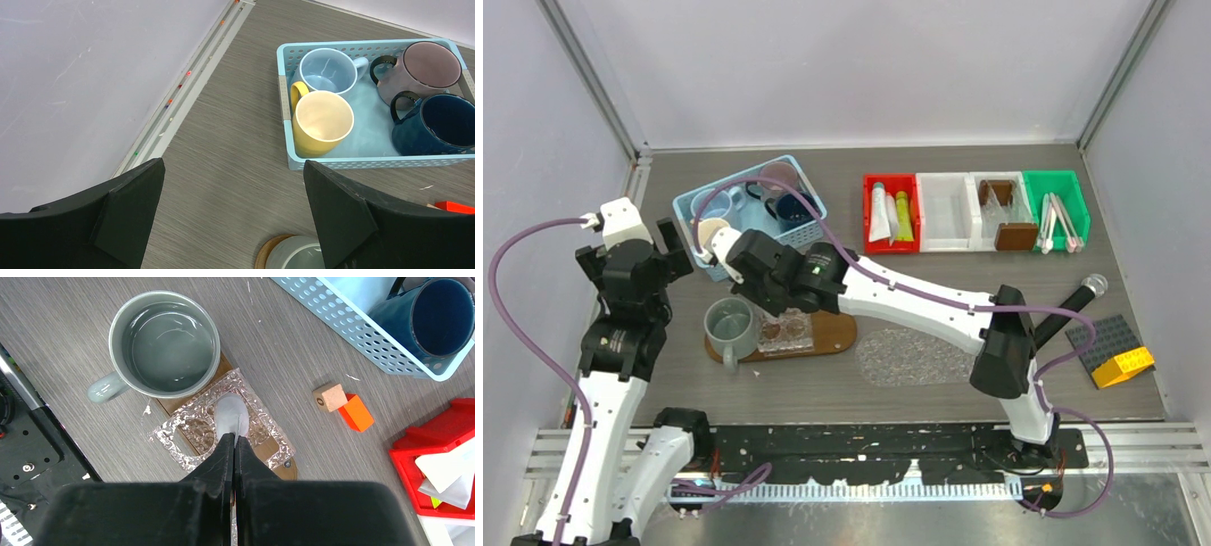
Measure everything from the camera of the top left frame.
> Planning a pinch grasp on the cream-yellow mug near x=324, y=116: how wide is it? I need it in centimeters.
8
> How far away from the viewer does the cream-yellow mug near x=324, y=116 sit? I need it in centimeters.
34
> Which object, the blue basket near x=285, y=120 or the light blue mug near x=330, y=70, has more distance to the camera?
light blue mug
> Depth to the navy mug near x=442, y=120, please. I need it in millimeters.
387
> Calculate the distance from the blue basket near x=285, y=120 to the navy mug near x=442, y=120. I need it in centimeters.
26
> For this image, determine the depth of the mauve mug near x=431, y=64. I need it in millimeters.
381
